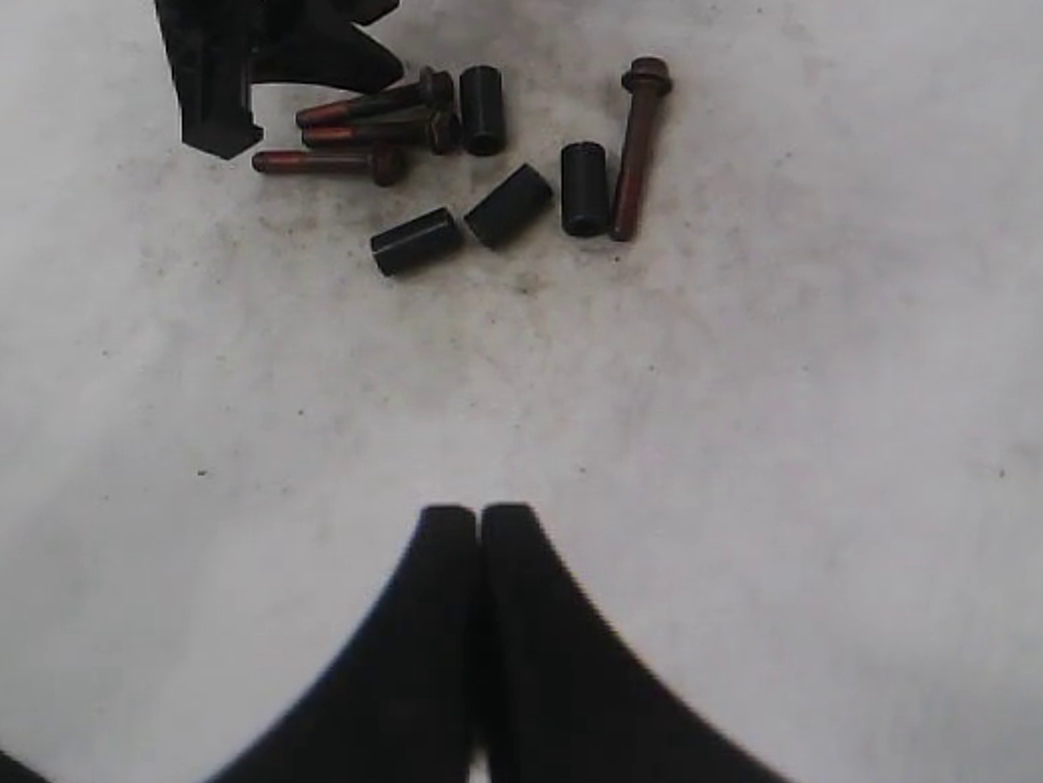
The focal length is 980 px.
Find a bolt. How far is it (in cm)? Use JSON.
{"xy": [650, 82], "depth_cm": 38.9}
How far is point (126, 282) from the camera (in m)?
0.447
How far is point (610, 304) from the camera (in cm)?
37.3
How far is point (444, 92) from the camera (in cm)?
41.8
